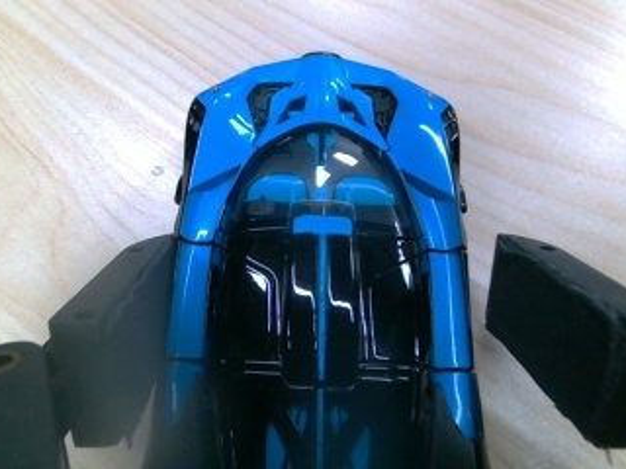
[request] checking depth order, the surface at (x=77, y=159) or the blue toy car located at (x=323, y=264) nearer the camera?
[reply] The blue toy car located at (x=323, y=264) is closer to the camera.
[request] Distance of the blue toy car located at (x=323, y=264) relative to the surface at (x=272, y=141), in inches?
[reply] Close to 1.2 inches.
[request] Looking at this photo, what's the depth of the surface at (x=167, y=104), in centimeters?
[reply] I'd estimate 13.4 centimeters.
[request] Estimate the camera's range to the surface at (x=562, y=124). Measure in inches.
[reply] It's about 5.2 inches away.
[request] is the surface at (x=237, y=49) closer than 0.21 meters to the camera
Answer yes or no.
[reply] Yes
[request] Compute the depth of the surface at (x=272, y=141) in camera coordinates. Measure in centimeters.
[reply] About 8.7 centimeters from the camera.
